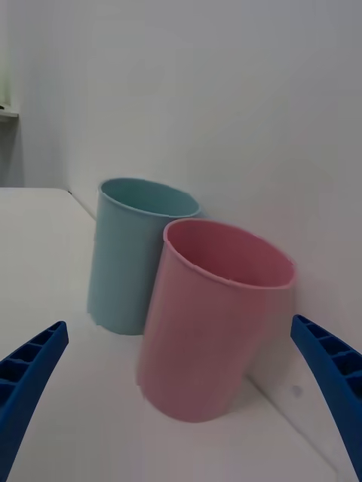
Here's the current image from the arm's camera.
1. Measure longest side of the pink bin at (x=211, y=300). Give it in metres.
0.269 metres
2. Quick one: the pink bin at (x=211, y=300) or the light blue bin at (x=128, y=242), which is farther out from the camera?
The light blue bin
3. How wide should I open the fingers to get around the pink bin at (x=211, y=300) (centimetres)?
15.3 centimetres
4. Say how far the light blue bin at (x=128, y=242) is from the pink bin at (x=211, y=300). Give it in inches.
6.3 inches
